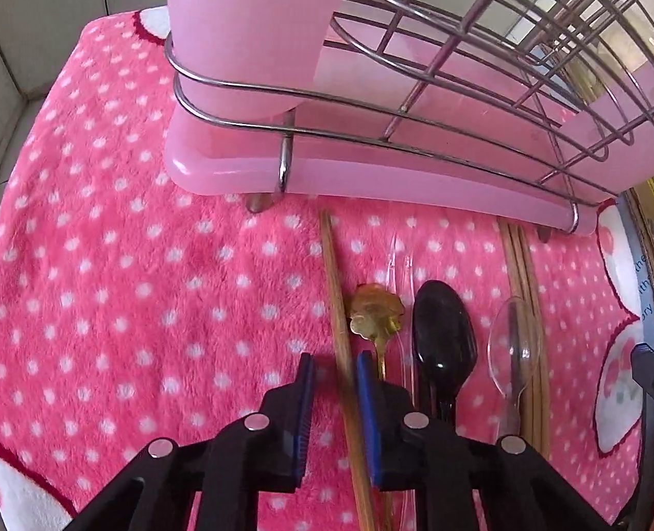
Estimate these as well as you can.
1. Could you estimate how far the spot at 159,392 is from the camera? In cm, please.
Approximately 10.8 cm.
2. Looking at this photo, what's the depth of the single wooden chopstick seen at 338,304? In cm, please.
Approximately 13.6 cm.
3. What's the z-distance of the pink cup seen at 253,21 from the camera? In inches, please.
Approximately 2.7 in.
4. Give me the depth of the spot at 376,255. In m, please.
Approximately 0.150 m.
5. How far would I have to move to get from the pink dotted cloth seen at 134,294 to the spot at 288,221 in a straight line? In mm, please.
Approximately 76 mm.
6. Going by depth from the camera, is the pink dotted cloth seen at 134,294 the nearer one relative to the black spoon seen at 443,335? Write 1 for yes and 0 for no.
1
